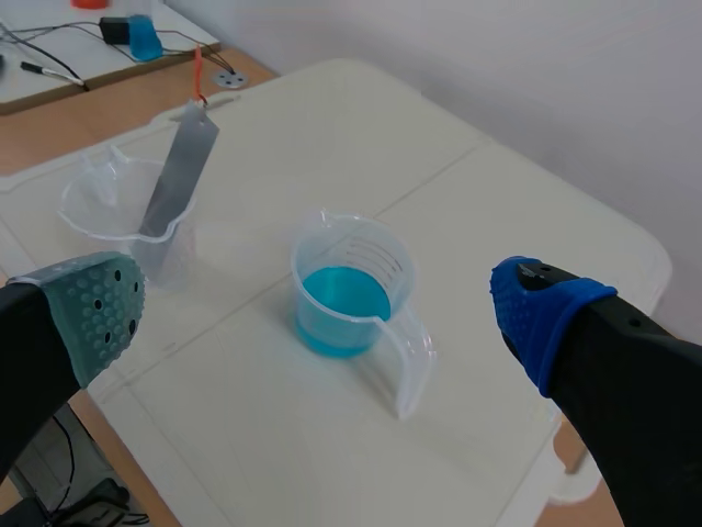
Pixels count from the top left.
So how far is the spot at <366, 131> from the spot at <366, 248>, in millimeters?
Just about 260 mm.
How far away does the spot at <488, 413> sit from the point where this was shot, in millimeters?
That's 342 mm.
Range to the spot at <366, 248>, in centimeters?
Estimated at 34.8 cm.
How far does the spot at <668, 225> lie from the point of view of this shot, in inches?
Close to 24.4 in.
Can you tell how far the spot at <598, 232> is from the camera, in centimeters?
Its depth is about 49.6 cm.
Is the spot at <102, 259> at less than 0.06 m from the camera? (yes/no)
No
